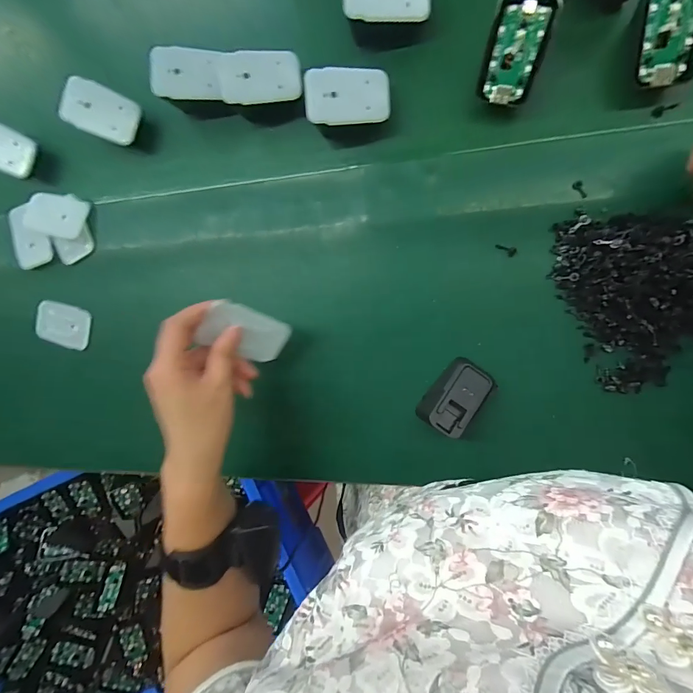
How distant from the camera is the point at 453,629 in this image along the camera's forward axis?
0.574 feet

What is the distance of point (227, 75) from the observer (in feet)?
1.037

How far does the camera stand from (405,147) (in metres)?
0.327

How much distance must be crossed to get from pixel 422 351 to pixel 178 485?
0.250 m

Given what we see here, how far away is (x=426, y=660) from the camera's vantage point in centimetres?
16.2

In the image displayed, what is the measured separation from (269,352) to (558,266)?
0.836 ft

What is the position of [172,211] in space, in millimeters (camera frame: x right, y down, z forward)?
(-178, -139, 378)

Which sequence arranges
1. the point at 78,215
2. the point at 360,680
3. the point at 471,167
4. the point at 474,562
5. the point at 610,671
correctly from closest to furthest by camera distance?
the point at 610,671
the point at 360,680
the point at 474,562
the point at 471,167
the point at 78,215

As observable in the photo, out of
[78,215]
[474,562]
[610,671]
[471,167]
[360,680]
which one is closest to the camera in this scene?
[610,671]

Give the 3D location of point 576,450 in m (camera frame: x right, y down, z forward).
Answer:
(0.204, 0.092, 0.328)

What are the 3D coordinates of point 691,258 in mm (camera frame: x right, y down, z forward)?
(256, -65, 274)

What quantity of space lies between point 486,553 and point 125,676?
670 millimetres

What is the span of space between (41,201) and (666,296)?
0.567 meters

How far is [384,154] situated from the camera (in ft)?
1.086

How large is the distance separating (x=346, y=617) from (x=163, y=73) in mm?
438

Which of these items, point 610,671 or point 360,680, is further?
point 360,680

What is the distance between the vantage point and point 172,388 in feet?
0.885

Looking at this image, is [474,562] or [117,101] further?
[117,101]

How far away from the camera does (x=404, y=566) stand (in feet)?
0.671

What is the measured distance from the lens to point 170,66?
0.325m

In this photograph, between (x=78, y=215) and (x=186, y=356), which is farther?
(x=78, y=215)

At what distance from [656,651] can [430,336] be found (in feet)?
0.871

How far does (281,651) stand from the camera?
21.0 centimetres
